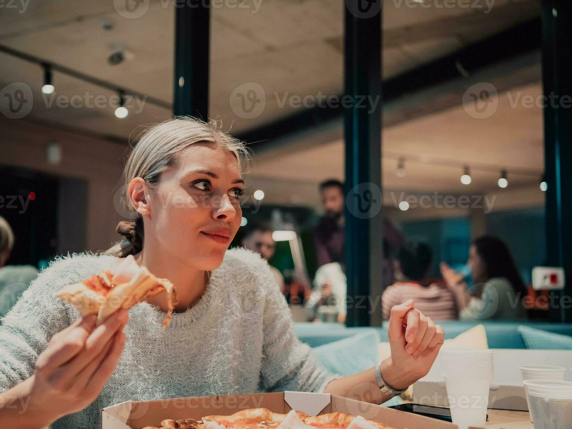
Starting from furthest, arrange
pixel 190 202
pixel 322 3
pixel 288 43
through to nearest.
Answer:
pixel 288 43
pixel 322 3
pixel 190 202

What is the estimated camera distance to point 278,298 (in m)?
1.62

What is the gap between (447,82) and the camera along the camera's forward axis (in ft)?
16.4

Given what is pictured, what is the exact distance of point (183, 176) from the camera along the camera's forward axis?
1.29 metres

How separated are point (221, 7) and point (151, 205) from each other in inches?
117

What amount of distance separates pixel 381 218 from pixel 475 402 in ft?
5.84

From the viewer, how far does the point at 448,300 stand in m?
3.20

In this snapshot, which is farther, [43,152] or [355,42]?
[43,152]

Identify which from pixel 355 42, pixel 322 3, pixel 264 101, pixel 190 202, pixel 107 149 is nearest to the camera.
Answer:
pixel 190 202

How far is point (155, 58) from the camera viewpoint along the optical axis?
4.70 metres

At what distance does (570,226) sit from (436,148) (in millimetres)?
4785

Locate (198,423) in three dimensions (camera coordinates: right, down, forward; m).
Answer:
(-0.16, 0.39, 0.96)

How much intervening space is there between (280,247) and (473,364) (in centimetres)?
1103

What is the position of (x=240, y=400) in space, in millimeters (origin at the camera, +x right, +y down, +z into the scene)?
(-96, 395, 1096)

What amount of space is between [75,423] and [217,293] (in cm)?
49

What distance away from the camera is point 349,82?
112 inches

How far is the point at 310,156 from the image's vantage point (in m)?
7.98

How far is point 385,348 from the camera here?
200cm

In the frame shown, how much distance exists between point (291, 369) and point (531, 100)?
16.7 feet

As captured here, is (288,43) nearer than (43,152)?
Yes

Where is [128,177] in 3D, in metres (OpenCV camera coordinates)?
(-0.46, -0.11, 1.50)

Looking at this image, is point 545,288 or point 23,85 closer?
point 545,288

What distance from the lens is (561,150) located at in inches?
122
